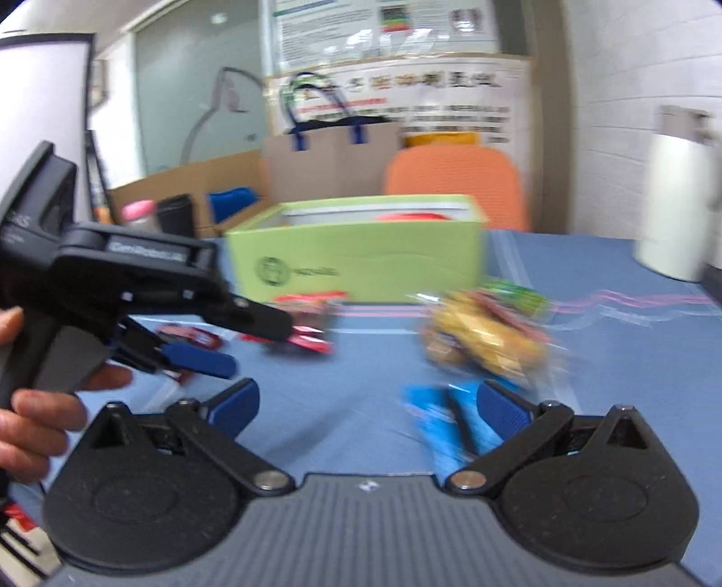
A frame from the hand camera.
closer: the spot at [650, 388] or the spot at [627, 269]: spot at [650, 388]
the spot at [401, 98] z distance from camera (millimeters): 1001
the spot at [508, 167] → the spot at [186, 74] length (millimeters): 1407
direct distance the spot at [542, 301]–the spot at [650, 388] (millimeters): 139
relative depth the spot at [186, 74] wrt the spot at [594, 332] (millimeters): 809
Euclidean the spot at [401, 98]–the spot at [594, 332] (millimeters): 1039
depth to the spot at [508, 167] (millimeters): 758
